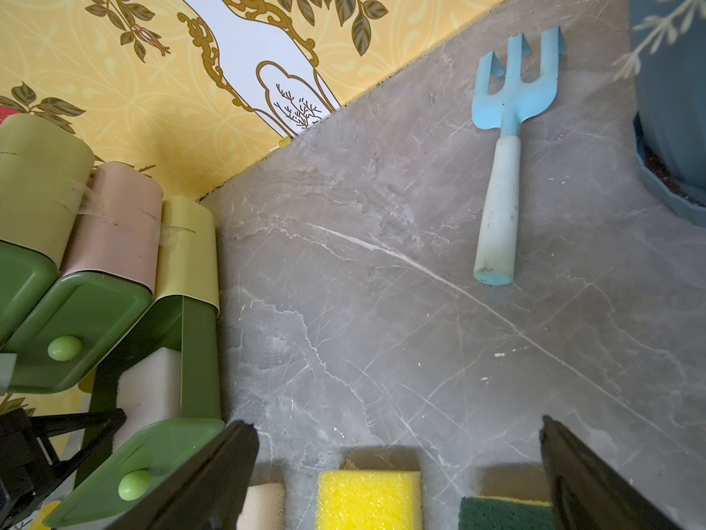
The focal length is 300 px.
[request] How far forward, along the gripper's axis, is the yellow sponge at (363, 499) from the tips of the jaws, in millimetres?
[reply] 44 mm
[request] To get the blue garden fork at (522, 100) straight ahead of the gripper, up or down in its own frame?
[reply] Up
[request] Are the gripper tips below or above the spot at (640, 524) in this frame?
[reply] Above
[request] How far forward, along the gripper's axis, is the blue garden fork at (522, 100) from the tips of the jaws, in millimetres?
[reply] 194 mm
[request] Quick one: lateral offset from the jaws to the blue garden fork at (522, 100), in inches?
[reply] Right by 3.9 in
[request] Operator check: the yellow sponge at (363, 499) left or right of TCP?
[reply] Left
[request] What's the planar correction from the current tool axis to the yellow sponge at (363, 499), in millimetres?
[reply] Left by 17 mm, then down by 119 mm
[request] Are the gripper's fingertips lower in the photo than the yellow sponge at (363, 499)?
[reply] No
